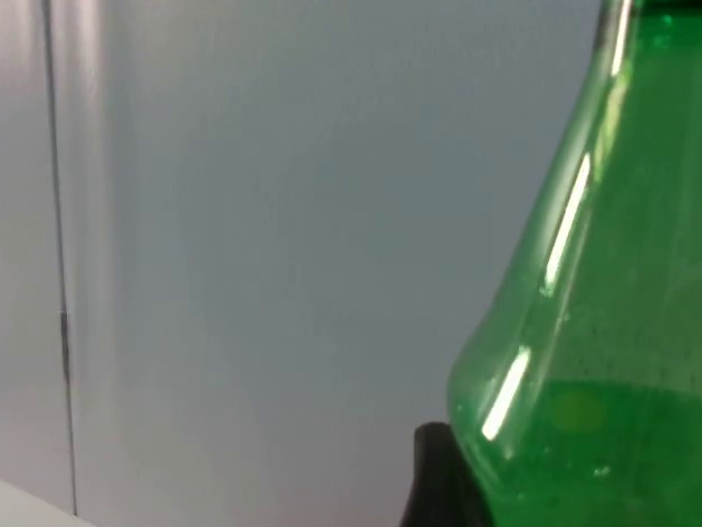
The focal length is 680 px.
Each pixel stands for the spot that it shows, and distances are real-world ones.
[request] What's the spatial distance between pixel column 180, row 406 and pixel column 241, row 428? Answer in a sentence.
[reply] A straight line from pixel column 180, row 406 to pixel column 241, row 428 would be 4.4 cm long.
[request] Please compute the straight-line distance between pixel column 136, row 54 and pixel column 233, row 318. Answer in a sentence.
[reply] Pixel column 136, row 54 and pixel column 233, row 318 are 15.0 cm apart.
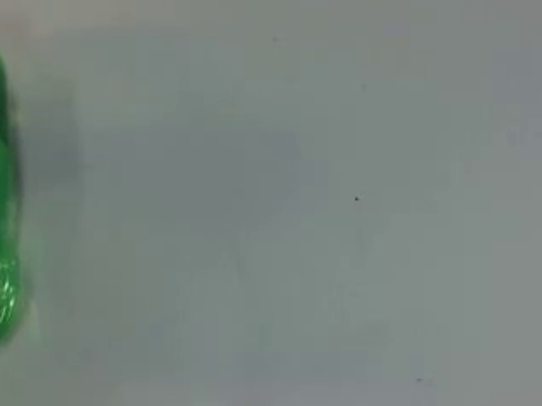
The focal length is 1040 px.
[request] What's the spatial distance between pixel column 222, row 204 and pixel column 415, row 256? Answer in a sentence.
[reply] A straight line from pixel column 222, row 204 to pixel column 415, row 256 would be 10.2 cm long.
[request] Please compute the straight-line distance between pixel column 482, row 338 and pixel column 90, row 242. Answer in a sentence.
[reply] Pixel column 482, row 338 and pixel column 90, row 242 are 19.5 cm apart.
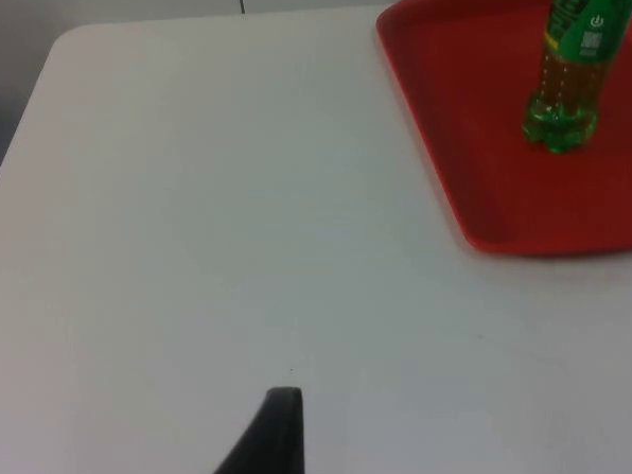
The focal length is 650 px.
[request] What's the spatial distance between pixel column 12, row 44 and pixel column 459, row 16? Answer in a sentence.
[reply] A straight line from pixel column 12, row 44 to pixel column 459, row 16 would be 50.5 cm long.
[request] Please compute the straight-line distance between pixel column 544, row 135 and pixel column 453, row 191. Answer in a sentence.
[reply] Pixel column 544, row 135 and pixel column 453, row 191 are 10.0 cm apart.
